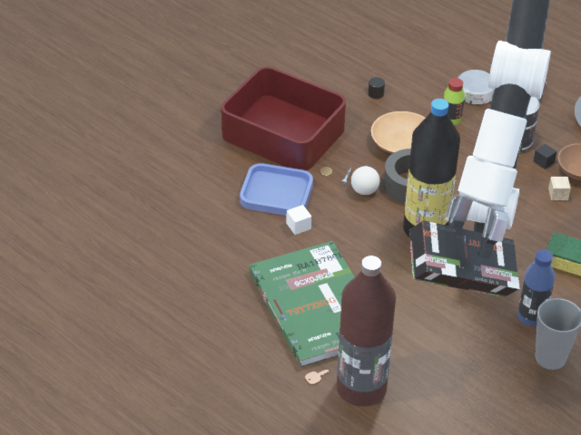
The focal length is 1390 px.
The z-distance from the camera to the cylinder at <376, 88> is 9.7 ft.
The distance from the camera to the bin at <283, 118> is 9.6 ft.
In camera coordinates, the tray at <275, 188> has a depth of 9.1 ft.
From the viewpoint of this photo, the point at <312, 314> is 8.2 ft away.
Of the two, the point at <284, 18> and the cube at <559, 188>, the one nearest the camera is the cube at <559, 188>.
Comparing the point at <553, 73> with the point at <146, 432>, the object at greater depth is the point at <553, 73>.
